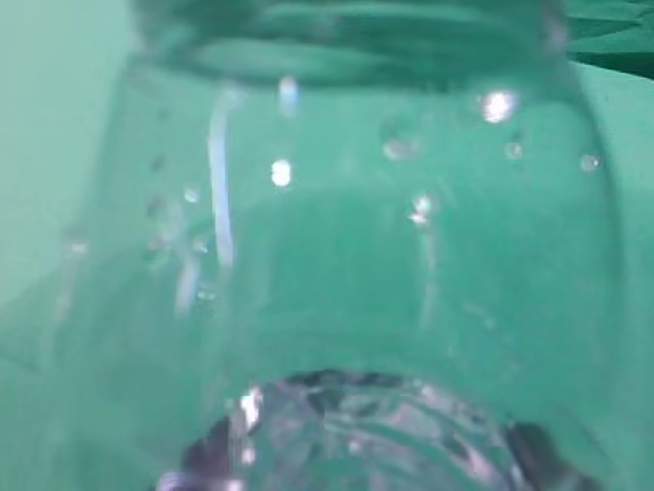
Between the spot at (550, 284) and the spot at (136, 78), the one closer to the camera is the spot at (550, 284).
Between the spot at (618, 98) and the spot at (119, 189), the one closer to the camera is the spot at (119, 189).
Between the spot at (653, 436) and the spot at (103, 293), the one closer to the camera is the spot at (653, 436).
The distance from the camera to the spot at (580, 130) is thirty-seven centimetres.
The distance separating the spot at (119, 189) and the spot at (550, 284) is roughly eighteen centimetres.
